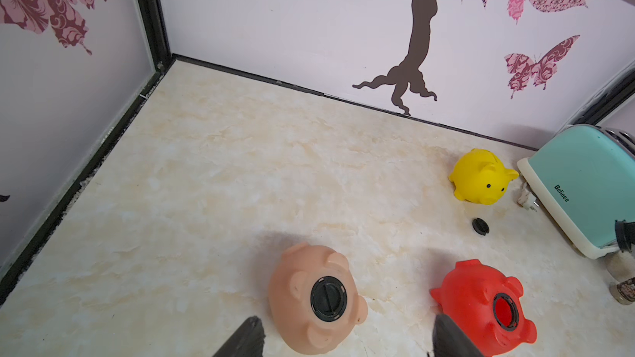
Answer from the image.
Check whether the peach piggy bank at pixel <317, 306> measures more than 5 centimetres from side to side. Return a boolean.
true
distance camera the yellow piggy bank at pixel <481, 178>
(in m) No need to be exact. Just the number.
0.53
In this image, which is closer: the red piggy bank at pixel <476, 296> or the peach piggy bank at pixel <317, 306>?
peach piggy bank
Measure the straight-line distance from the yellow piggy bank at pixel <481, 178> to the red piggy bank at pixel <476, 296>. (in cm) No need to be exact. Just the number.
26
